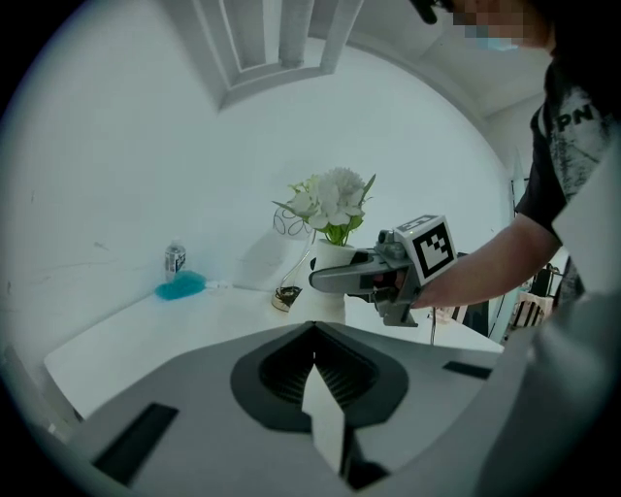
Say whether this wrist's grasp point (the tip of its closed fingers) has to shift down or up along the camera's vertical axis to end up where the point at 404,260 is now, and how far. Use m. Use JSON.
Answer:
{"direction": "up", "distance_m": 0.040}

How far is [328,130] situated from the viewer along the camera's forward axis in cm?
56.7

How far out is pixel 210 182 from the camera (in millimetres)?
516

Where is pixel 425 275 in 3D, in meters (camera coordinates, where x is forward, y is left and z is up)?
(0.151, -0.139, -0.031)

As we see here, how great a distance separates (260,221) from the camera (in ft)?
1.856

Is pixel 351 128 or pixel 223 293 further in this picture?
pixel 351 128

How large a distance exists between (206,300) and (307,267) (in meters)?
0.391

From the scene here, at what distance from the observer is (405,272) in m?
0.160

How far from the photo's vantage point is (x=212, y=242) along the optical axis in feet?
1.775

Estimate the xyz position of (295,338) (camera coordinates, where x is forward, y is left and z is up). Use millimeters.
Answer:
(79, 9, -53)

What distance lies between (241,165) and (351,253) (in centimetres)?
60.4

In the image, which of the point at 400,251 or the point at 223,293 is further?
the point at 223,293

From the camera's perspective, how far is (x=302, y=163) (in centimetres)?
56.6

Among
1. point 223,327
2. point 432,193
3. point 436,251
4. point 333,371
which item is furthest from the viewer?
point 432,193

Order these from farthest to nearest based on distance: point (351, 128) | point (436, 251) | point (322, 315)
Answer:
point (351, 128), point (322, 315), point (436, 251)

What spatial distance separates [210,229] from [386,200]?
799 millimetres

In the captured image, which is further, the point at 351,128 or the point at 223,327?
the point at 351,128

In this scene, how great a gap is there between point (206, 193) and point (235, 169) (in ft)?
0.524

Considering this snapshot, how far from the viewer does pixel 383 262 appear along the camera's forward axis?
0.607 feet

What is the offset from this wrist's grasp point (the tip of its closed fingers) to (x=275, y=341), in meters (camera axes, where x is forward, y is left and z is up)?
(-0.037, 0.028, 0.002)

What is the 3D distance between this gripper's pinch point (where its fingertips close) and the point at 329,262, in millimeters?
89

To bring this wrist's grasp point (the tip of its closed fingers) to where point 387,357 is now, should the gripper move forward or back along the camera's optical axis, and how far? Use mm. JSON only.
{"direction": "back", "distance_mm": 56}

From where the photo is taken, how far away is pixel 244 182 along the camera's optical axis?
53.9 cm

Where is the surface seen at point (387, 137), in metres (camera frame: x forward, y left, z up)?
(0.611, -0.404, 0.595)

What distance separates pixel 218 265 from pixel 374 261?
1.965 ft

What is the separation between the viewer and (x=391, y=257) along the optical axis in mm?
183

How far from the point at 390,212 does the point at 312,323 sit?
2.305 feet
